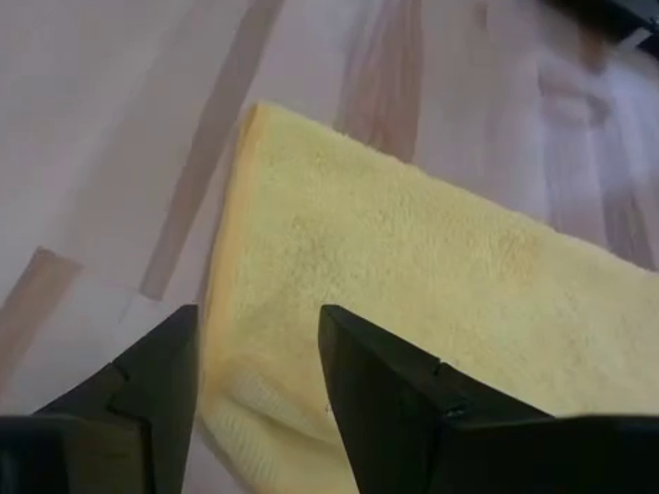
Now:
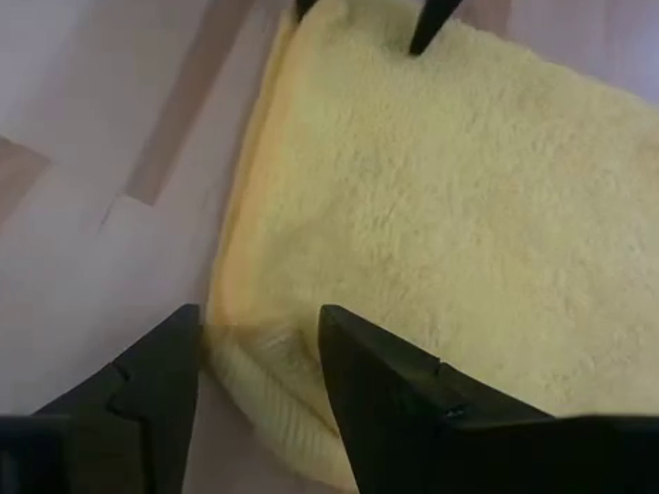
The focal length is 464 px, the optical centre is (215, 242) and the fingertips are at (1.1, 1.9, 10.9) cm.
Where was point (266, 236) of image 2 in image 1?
[234, 316]
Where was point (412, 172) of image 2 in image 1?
[340, 264]
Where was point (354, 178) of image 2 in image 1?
[298, 269]
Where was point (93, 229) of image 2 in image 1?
[115, 320]
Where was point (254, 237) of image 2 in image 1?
[226, 317]
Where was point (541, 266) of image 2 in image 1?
[435, 334]
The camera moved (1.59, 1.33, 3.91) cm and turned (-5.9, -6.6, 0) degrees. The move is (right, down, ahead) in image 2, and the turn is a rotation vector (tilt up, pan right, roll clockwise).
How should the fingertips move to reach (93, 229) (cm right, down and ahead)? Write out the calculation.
Match in image 1: (115, 320)
Lens distortion: small
Without the rotation = (115, 320) rotated by (5.9, 6.6, 0) degrees = (171, 271)
Shift in x = 171 - 93 = 78 px
Pixels from centre = 171 - 215 = -44 px
Depth = (focal length * move right - pixels from centre * move ahead) / shift = (464 * 1.59 - (-44) * 3.91) / 78 = (737.76 - (-172.04)) / 78 = 909.8 / 78 = 11.7 cm
Right of the camera = (x - centre x) * depth / focal length = (93 - 215) * 11.7 / 464 = -3.1 cm
Down from the camera = (y - centre y) * depth / focal length = (229 - 242) * 11.7 / 464 = -0.3 cm
Offset = (right, down, depth) - fingertips = (-3.1, -0.3, 11.7) - (1.1, 1.9, 10.9) = (-4.2, -2.2, 0.8) cm
If I closed now, would that point be between the fingertips? maybe
